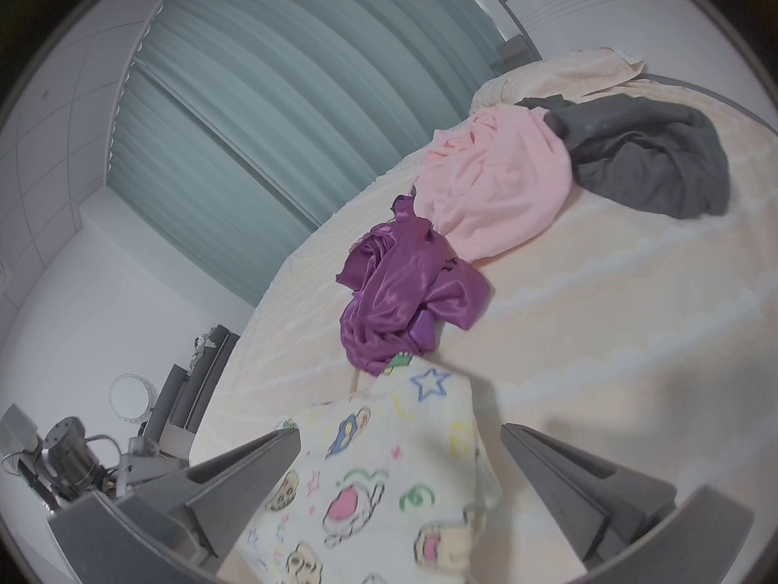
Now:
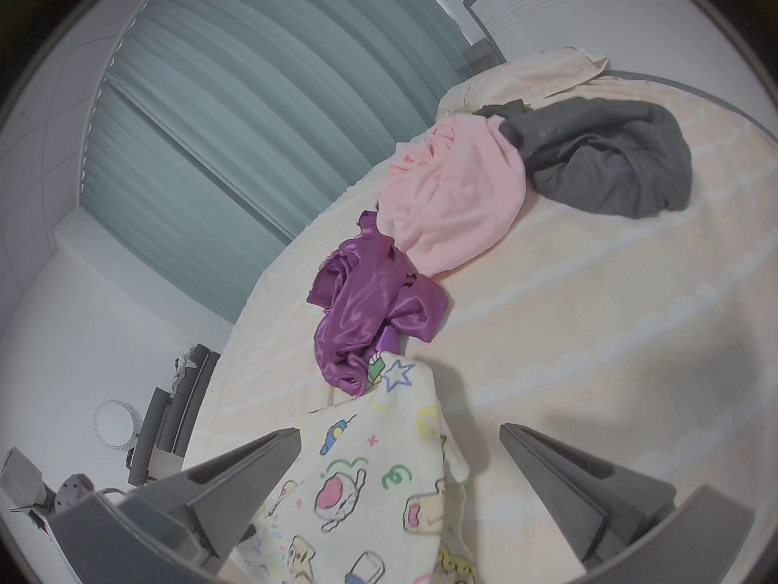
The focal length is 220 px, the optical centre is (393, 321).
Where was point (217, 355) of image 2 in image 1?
[236, 336]
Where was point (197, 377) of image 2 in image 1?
[215, 356]
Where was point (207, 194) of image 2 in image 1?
[236, 178]
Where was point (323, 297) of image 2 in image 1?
[354, 278]
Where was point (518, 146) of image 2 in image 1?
[564, 137]
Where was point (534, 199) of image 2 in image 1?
[578, 192]
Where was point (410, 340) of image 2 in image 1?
[446, 327]
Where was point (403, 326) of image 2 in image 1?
[440, 311]
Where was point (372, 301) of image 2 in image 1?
[409, 283]
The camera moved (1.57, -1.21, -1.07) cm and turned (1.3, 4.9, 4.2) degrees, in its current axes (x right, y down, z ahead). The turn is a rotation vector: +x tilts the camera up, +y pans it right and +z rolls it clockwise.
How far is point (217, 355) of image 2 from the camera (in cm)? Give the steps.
In image 1: (236, 336)
Lens distortion: too large to triangulate
Depth ≈ 211.5 cm
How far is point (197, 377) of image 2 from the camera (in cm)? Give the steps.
In image 1: (215, 356)
Lens distortion: too large to triangulate
Depth ≈ 185.1 cm
